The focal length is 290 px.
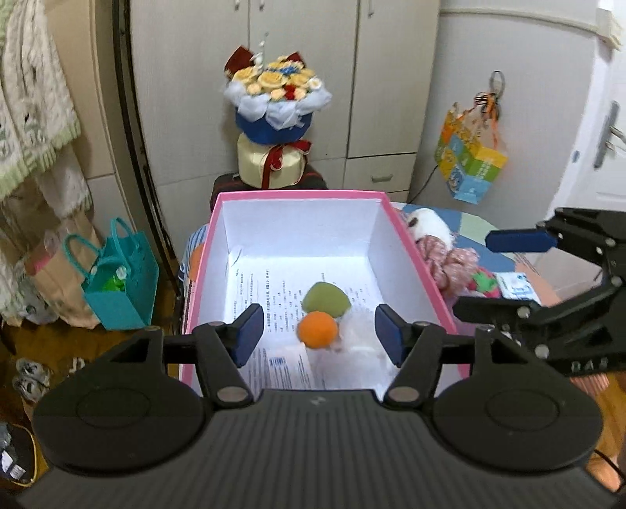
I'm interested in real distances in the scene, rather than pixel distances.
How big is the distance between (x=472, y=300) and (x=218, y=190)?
0.802 meters

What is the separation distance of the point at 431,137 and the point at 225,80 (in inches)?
32.18

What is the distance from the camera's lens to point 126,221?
99.4cm

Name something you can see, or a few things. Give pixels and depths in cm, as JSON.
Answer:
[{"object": "flower bouquet", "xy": [274, 118], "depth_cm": 60.4}, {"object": "colourful bag", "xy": [470, 157], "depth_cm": 72.9}, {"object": "white plush", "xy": [429, 225], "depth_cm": 38.6}, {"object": "teal bag", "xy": [121, 282], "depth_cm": 76.9}, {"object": "pink box", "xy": [297, 195], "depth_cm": 33.9}, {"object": "orange soft ball", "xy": [317, 331], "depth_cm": 27.5}]

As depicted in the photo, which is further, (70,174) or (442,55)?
(442,55)

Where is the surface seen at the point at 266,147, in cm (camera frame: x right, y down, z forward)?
(-12.8, -24.5, 72.3)

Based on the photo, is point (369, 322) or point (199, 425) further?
point (369, 322)

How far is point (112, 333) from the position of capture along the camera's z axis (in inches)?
35.88

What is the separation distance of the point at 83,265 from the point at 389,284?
94.6 centimetres

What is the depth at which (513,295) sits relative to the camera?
350 mm

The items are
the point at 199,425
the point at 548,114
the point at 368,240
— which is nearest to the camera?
the point at 199,425

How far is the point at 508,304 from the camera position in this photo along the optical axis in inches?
4.97

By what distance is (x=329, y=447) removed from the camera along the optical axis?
42 mm

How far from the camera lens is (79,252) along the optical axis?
734mm

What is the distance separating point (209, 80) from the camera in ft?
2.369

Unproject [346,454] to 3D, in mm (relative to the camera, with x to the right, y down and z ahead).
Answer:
(5, 37, 40)

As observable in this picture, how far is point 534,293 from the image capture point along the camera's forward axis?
347 millimetres

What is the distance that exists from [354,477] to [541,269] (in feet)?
3.508
